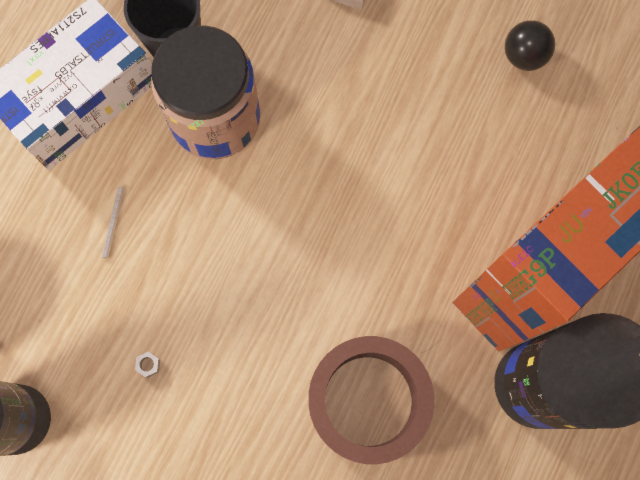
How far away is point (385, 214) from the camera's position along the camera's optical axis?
0.781 m

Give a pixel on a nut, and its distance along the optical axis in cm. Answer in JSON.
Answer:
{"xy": [142, 359], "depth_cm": 74.5}

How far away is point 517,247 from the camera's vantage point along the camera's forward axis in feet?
1.820

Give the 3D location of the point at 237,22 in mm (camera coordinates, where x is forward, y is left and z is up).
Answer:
(823, 80, 210)

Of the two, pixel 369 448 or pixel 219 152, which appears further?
pixel 219 152

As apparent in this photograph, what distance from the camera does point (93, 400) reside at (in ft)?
2.441

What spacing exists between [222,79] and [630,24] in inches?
16.10

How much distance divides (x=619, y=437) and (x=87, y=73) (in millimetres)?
560

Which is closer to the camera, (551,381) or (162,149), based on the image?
(551,381)

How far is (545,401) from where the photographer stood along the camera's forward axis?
1.966 feet

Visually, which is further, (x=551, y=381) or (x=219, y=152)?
(x=219, y=152)

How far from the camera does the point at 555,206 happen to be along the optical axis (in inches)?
22.08

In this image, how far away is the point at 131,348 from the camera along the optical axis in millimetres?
754

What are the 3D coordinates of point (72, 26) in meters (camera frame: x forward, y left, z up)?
(0.754, 0.219, 0.189)

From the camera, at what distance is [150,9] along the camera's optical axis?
0.776 m

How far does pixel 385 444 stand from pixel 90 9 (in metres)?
0.456

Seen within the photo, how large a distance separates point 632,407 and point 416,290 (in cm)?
26.4

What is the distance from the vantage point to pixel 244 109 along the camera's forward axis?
0.714 meters
